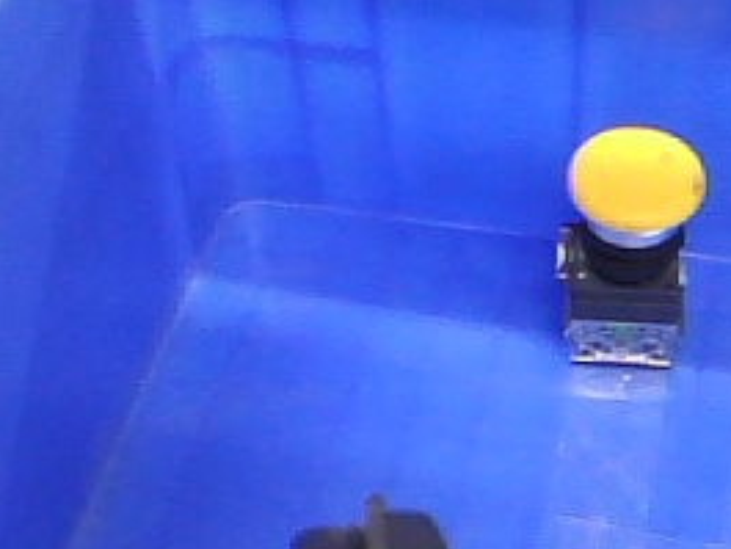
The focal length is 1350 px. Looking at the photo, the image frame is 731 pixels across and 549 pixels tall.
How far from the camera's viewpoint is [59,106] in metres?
0.359

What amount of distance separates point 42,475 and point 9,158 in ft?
0.306

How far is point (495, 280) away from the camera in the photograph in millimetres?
446

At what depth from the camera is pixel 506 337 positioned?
1.419 ft

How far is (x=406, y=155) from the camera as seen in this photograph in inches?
17.44

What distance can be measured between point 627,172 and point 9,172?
16.5 centimetres

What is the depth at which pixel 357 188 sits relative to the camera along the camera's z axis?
46.1 centimetres

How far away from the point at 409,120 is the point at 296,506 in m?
0.126

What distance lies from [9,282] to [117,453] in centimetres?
9.0

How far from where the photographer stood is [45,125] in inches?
13.92

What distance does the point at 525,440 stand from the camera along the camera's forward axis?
1.341ft

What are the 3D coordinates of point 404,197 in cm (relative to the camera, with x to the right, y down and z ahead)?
(1.3, -2.6, 45.8)

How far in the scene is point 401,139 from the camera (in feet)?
1.434

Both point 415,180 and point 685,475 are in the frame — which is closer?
point 685,475

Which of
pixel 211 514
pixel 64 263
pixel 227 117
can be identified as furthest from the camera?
pixel 227 117

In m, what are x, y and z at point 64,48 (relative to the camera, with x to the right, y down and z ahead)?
(-0.080, -0.060, 0.358)

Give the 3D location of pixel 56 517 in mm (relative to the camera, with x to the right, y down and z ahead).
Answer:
(-88, 69, 387)

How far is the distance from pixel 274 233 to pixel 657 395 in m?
0.143

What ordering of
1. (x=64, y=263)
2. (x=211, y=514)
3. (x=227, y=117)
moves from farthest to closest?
(x=227, y=117)
(x=211, y=514)
(x=64, y=263)

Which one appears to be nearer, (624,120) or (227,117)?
(624,120)

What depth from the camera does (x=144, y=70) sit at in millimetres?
406

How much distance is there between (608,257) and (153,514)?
0.506ft
